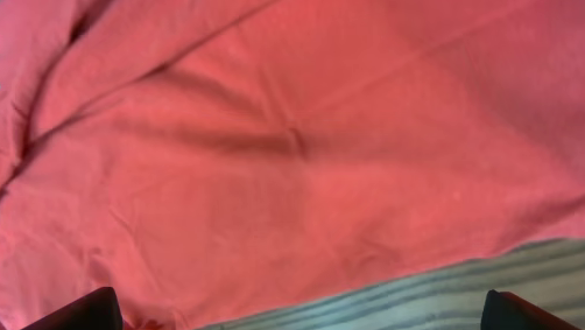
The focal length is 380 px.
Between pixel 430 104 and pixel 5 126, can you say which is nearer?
pixel 430 104

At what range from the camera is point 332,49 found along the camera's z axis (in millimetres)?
194

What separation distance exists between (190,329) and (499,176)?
26.0 centimetres

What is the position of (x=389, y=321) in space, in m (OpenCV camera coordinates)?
(0.060, 0.096, 0.227)

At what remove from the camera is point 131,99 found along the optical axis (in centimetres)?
26.4

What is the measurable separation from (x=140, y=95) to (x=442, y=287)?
225 millimetres

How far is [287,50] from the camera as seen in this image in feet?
0.672

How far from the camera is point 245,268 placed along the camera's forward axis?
264 millimetres

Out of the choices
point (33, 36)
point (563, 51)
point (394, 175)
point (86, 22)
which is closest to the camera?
point (563, 51)

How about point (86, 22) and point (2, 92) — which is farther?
point (2, 92)

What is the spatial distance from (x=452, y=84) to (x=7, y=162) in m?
0.378

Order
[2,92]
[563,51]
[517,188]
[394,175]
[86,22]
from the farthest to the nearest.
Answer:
[2,92] → [86,22] → [394,175] → [517,188] → [563,51]

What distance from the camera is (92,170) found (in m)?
0.304

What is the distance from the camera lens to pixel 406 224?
0.204 meters

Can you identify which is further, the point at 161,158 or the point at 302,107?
the point at 161,158

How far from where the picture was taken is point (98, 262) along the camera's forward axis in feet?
1.106

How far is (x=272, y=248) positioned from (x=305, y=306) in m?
0.045

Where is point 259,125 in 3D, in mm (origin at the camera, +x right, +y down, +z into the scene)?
(-19, -23, 226)

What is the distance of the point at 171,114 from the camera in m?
0.252

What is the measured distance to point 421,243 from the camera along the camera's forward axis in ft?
0.667

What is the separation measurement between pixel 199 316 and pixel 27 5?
0.866ft

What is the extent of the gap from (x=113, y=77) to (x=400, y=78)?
0.635 ft

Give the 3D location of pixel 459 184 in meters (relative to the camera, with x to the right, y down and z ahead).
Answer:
(0.084, 0.010, 0.186)
